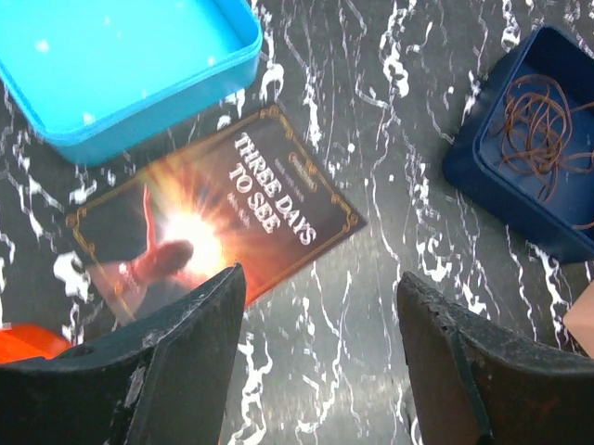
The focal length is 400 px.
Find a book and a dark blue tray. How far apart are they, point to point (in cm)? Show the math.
Book: at (237, 201), depth: about 34.1 cm
Dark blue tray: at (504, 190), depth: about 37.0 cm
Offset across the image: about 24.1 cm
Depth offset = 37.0 - 34.1 = 2.9 cm
Distance = sqrt(offset across the image^2 + depth offset^2) = sqrt(24.1^2 + 2.9^2) = 24.3 cm
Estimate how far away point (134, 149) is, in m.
0.34
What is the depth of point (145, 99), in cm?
29.1
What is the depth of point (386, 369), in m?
0.36
